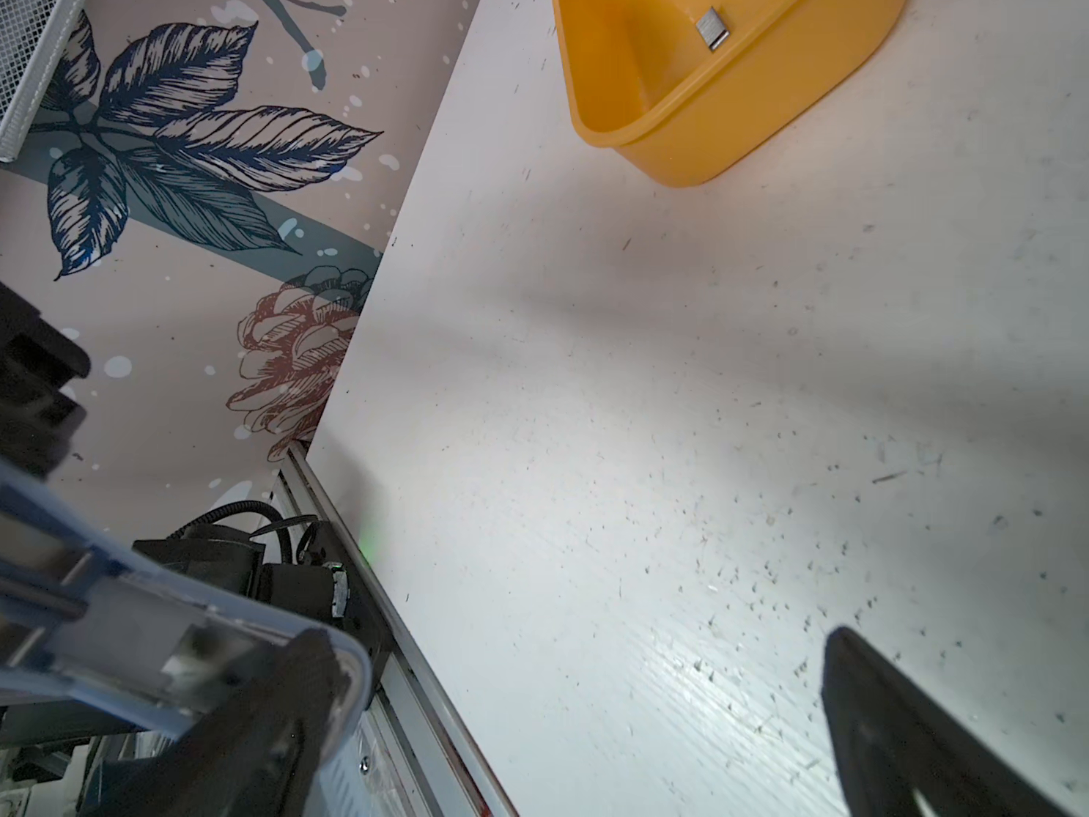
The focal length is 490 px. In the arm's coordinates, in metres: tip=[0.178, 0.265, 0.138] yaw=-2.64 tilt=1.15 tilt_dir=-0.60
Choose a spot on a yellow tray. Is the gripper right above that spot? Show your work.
Yellow tray: pixel (669, 100)
Going straight down, the gripper lands at: (826, 648)
Error right in the image ≈ 0.007 m (measured in the arm's xy plane; from this camera angle, the point appears left of the landing spot)
Error up in the image ≈ 0.197 m
Image right, in the arm's axes = (cos(yaw), sin(yaw)) = (cos(-2.64), sin(-2.64)) = (-0.877, -0.481)
Image up, in the arm's axes = (-sin(yaw), cos(yaw)) = (0.481, -0.877)
Move = error right * image right + error up * image up = 0.007 * (-0.877, -0.481) + 0.197 * (0.481, -0.877) = (0.089, -0.176) m
Goal = tip + move = (0.178, 0.265) + (0.089, -0.176) = (0.267, 0.089) m
Distance to move = sqrt(0.089^2 + (-0.176)^2) = 0.197 m
Lined up (within 0.02 m)? 0.197 >= 0.02, so no
